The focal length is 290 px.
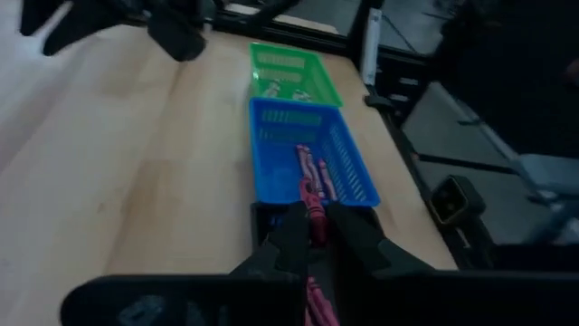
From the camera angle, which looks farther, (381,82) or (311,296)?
(381,82)

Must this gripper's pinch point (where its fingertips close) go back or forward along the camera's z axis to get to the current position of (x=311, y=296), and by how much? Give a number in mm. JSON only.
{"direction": "forward", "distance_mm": 137}

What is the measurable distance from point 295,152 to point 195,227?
15.9 centimetres

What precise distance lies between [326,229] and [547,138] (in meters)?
2.612

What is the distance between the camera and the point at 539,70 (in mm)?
2078

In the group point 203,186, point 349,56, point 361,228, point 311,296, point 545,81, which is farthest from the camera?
point 545,81

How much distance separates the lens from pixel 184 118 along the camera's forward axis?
1.220 ft

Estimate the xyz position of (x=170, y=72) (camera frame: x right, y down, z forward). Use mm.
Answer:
(-180, -138, 434)

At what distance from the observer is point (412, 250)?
1.040ft

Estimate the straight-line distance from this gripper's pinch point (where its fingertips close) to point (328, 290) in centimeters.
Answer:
17.5

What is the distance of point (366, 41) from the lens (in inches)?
23.09

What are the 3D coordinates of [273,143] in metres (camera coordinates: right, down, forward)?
(-0.023, -0.028, 0.376)

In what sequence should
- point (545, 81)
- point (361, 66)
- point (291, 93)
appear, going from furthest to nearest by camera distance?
point (545, 81)
point (361, 66)
point (291, 93)

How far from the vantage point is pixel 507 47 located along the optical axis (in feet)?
7.538

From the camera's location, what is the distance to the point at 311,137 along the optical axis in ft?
1.265

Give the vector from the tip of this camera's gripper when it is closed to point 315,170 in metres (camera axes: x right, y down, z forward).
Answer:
(0.018, -0.013, 0.240)

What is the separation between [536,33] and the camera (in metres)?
2.116

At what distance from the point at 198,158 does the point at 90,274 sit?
0.496ft

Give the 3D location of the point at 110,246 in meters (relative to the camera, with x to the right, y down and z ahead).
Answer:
(-0.148, 0.067, 0.239)

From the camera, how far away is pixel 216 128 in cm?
37.3

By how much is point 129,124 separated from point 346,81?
0.385m

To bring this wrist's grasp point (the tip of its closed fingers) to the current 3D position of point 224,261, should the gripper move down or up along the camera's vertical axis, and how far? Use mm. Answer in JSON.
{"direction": "down", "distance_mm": 64}

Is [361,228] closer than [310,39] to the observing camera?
Yes

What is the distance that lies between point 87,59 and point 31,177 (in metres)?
0.220

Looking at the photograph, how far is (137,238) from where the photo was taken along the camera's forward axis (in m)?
0.249

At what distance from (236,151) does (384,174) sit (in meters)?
0.197

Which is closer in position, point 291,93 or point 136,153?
point 136,153
